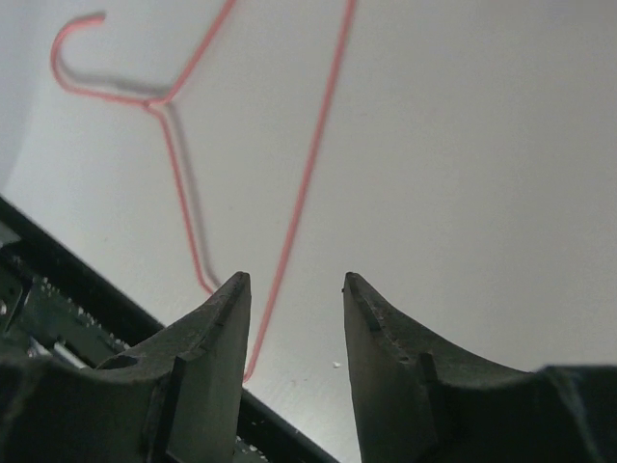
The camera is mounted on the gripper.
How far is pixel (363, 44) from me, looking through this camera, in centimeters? 26.2 centimeters
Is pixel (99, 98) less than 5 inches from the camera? no
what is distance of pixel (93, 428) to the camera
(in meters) 0.041 meters
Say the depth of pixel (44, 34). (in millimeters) 313 millimeters
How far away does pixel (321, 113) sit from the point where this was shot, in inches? 10.9 inches
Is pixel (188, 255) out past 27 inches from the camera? no
